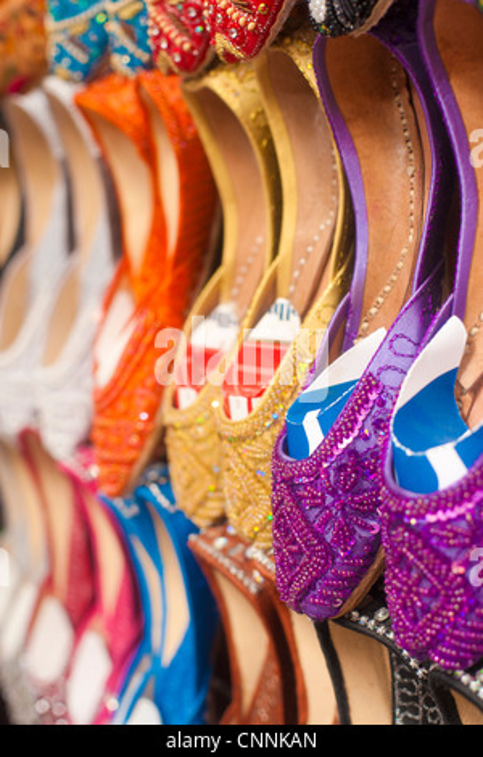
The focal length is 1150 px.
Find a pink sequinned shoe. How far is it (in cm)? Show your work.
Location: (90, 638)
Edge pixels: (65, 722), (90, 455)
Size in the image = sqrt((90 - 65)^2 + (722 - 455)^2) = 268 px
Real size ≈ 16.9 cm
Distance = focal length * real size / size in the image = 1150 * 16.9 / 268 = 72.5 cm
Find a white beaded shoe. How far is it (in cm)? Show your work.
Location: (74, 290)
Edge pixels: (65, 458), (74, 87)
Size in the image = sqrt((74 - 65)^2 + (458 - 87)^2) = 371 px
Real size ≈ 23.1 cm
Distance = focal length * real size / size in the image = 1150 * 23.1 / 371 = 71.6 cm
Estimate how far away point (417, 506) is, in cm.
42.0
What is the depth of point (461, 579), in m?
0.418
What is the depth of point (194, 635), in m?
0.618
